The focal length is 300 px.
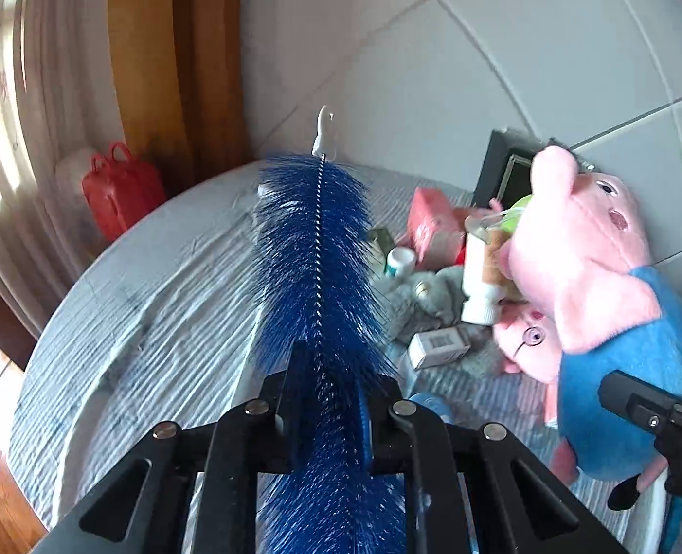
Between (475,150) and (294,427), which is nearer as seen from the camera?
(294,427)

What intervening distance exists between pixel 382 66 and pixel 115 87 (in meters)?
0.67

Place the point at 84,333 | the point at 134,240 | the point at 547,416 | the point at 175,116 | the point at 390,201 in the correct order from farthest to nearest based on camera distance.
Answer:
the point at 175,116, the point at 390,201, the point at 134,240, the point at 84,333, the point at 547,416

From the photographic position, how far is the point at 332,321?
0.373 ft

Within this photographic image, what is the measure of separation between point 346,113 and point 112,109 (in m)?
0.83

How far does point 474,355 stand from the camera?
26.7cm

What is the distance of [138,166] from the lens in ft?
1.73

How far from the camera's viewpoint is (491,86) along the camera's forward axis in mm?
450

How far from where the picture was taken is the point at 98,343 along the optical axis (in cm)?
24.2

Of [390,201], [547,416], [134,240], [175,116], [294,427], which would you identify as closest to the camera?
[294,427]

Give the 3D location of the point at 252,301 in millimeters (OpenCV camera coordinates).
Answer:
(-92, 26, 304)

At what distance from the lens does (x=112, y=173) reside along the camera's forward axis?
0.48 m

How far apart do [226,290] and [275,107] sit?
542 millimetres

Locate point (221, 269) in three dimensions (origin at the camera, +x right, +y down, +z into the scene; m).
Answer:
(-0.141, -0.008, 0.335)

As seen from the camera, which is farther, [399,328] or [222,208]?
[222,208]

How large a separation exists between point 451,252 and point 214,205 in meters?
0.35

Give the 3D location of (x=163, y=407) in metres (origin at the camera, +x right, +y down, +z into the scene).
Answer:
(-0.156, 0.116, 0.212)

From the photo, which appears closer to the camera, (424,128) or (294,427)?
(294,427)

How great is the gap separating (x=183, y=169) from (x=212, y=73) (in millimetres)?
261

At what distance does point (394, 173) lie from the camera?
547 millimetres

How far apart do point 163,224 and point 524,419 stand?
0.53 metres

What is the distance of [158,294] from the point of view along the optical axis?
300 mm

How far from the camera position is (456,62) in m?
0.44
